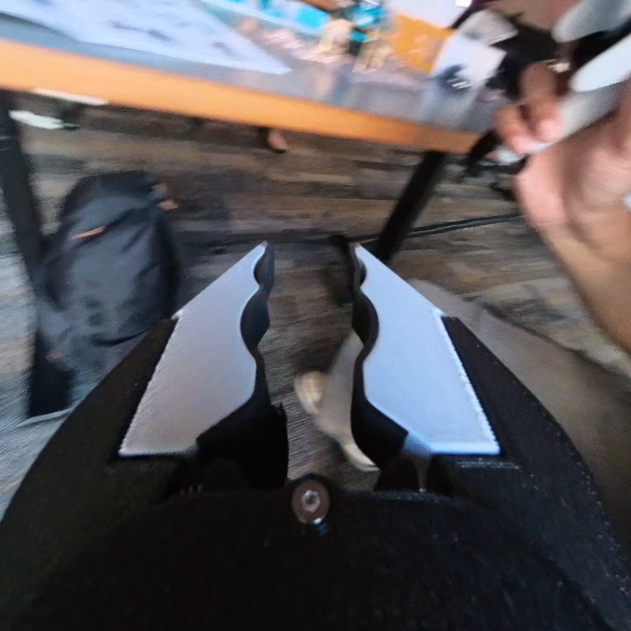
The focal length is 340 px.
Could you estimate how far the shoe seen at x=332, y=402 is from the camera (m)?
0.651 m

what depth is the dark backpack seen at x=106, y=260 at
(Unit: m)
0.605 m

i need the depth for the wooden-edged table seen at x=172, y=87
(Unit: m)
0.284 m

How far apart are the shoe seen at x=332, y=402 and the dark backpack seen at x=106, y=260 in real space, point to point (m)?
0.479 m

